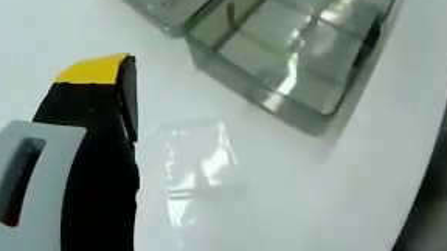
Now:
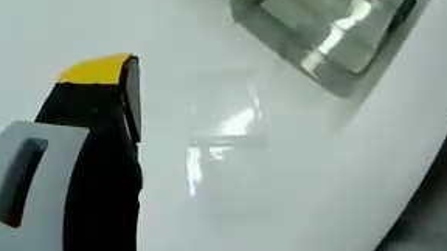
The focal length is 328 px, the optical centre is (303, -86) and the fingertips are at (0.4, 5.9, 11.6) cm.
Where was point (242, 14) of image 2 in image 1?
[203, 62]
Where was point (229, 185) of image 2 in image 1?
[213, 232]
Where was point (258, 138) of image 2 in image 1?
[235, 186]
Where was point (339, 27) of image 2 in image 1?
[303, 66]
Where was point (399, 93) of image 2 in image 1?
[372, 129]
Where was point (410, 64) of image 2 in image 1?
[380, 97]
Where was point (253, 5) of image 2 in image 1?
[212, 52]
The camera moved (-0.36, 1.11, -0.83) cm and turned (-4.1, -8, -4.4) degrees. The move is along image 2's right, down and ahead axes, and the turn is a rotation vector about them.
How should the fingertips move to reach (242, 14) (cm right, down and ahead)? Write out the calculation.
In image 1: (203, 62)
Lens distortion: too large to triangulate
Estimated depth ≈ 22.7 cm
Right of the camera ≈ -4.4 cm
Down from the camera ≈ 7.3 cm
Offset = (right, down, depth) − fingertips = (-4.4, 7.3, 22.7) − (0.4, 5.9, 11.6) = (-4.8, 1.4, 11.1) cm
Between the fingers? no
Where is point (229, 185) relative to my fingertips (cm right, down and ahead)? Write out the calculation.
In image 1: (213, 232)
Lens distortion: too large to triangulate
Estimated depth ≈ 14.3 cm
Right of the camera ≈ -4.4 cm
Down from the camera ≈ 16.3 cm
Offset = (right, down, depth) − fingertips = (-4.4, 16.3, 14.3) − (0.4, 5.9, 11.6) = (-4.8, 10.4, 2.7) cm
Between the fingers? no
